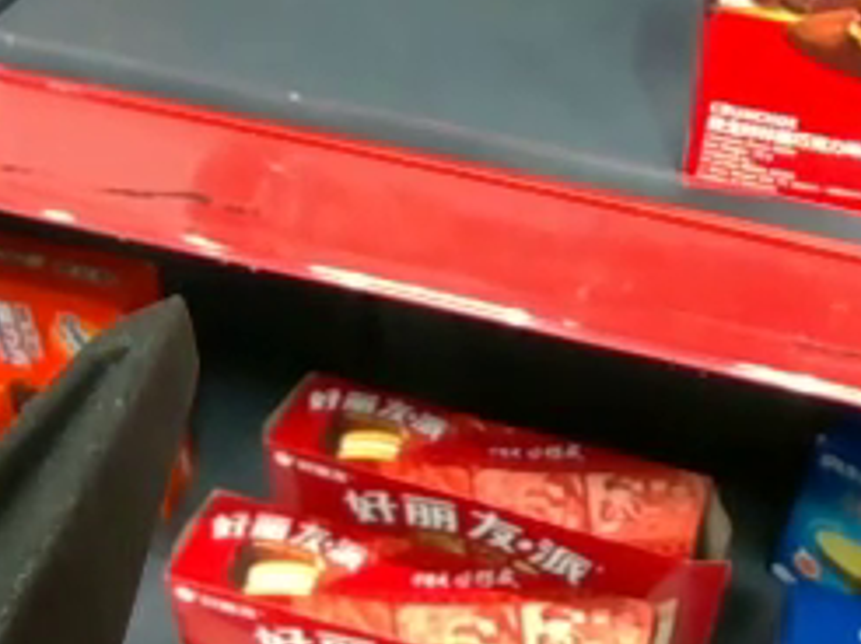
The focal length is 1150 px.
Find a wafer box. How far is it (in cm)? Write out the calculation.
Position in the image: (589, 516)
Edge pixels: (291, 399), (722, 592)
Size in the image = sqrt((722 - 291)**2 + (592 - 399)**2) = 472 px
Physical size ~ 25.7 cm
Depth = focal length * physical size / size in the image = 1150 * 25.7 / 472 = 62.6 cm
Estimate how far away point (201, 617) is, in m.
0.56
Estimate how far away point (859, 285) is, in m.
0.29
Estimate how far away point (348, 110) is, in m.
0.30
